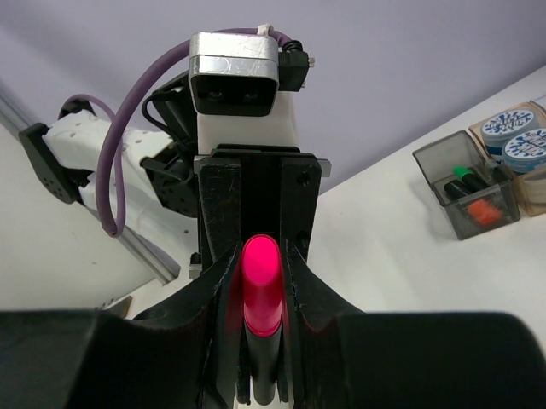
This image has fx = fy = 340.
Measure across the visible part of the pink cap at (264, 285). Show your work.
Real size ≈ 1.1 cm
Endpoints: (243, 286), (281, 285)
Size in pixels = √((281 − 243)² + (286 − 285)²) = 38 px
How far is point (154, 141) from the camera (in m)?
0.35
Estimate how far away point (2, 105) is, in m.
0.58
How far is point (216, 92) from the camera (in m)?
0.16
